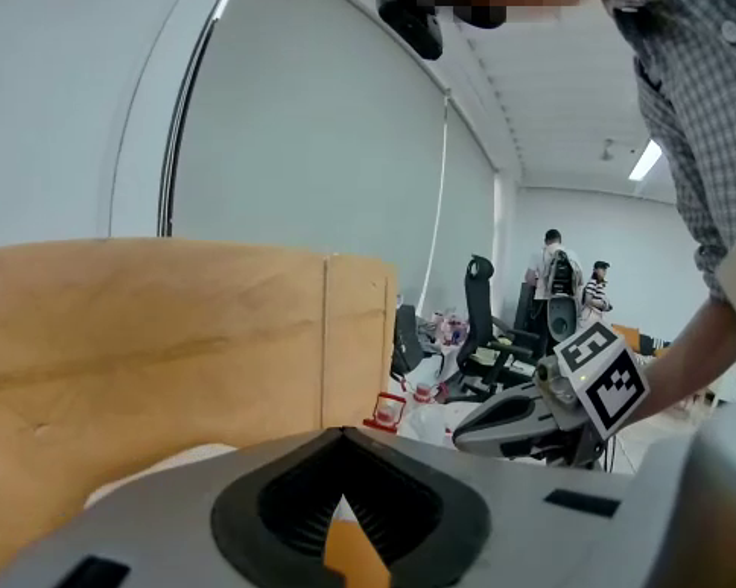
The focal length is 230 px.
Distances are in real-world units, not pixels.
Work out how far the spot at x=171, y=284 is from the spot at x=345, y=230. 76.4cm.
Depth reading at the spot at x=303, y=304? 61.0cm.
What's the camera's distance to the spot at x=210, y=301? 41.2cm.
